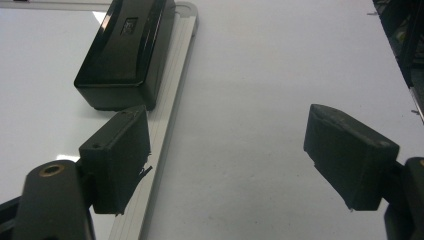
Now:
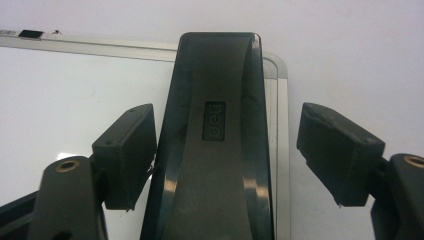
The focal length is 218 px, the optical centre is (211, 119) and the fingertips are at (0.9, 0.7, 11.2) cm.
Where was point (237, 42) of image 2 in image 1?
out of view
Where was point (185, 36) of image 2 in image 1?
out of view
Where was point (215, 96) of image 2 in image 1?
[132, 15]
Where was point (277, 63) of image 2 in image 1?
[190, 7]
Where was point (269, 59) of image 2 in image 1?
[186, 5]
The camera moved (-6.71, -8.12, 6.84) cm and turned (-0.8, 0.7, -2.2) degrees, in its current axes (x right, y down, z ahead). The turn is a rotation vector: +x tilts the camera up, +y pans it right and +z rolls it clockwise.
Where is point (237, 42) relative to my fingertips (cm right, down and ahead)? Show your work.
Same point in image 1: out of view, so can't triangulate
Depth ≈ 13.1 cm
Right of the camera = (x - centre x) × depth / focal length = (237 - 211) × 13.1 / 218 = 1.6 cm
Down from the camera = (y - centre y) × depth / focal length = (42 - 119) × 13.1 / 218 = -4.6 cm
Offset = (right, down, depth) - fingertips = (1.6, -4.6, 13.1) - (0.9, 0.7, 11.2) = (0.7, -5.3, 1.9) cm
Between the fingers? no
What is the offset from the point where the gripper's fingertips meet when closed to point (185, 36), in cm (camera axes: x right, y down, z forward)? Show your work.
Same point in image 1: out of view, so can't triangulate
Depth ≈ 13.5 cm
Right of the camera = (x - centre x) × depth / focal length = (185 - 211) × 13.5 / 218 = -1.6 cm
Down from the camera = (y - centre y) × depth / focal length = (36 - 119) × 13.5 / 218 = -5.1 cm
Offset = (right, down, depth) - fingertips = (-1.6, -5.1, 13.5) - (0.9, 0.7, 11.2) = (-2.5, -5.8, 2.3) cm
Between the fingers? no
